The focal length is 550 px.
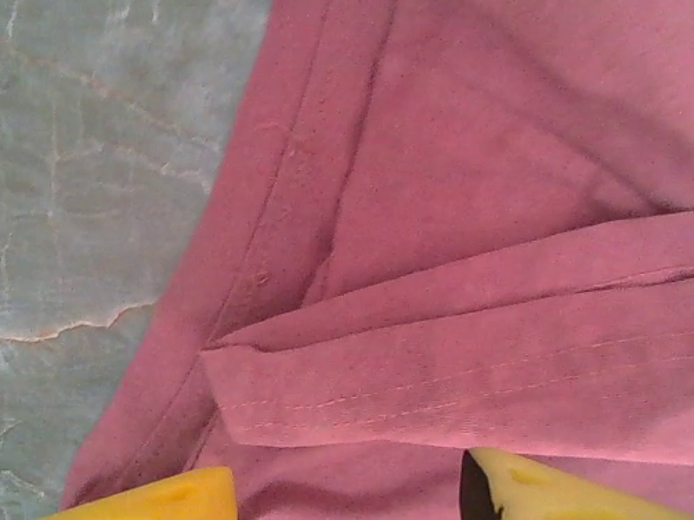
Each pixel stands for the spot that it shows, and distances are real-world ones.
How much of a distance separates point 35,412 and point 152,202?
0.072m

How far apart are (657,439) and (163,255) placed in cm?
13.8

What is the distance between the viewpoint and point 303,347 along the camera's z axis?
14.3 cm

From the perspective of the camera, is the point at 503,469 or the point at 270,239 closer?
the point at 503,469

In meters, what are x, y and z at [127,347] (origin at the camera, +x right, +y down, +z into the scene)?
(-0.063, 0.025, 0.154)

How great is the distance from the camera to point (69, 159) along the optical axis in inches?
5.86

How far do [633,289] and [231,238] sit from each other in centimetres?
10.9

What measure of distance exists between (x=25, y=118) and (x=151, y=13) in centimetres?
4.5

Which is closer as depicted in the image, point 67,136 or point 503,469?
point 503,469

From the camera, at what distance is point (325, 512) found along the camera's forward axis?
15.8 centimetres

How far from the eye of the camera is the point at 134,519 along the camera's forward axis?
0.221ft

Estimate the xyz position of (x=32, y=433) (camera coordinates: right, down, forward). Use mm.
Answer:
(-93, 51, 156)

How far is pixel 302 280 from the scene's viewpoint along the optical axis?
0.153m

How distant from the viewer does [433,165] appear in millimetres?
150

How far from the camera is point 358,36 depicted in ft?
0.481

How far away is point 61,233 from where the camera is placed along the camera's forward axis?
151mm

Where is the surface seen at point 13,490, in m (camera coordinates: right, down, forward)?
(-0.100, 0.069, 0.158)

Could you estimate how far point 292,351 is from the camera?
0.143 meters

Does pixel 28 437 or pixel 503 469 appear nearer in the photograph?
pixel 503 469

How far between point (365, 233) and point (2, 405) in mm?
118

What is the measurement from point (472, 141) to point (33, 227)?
0.407 feet
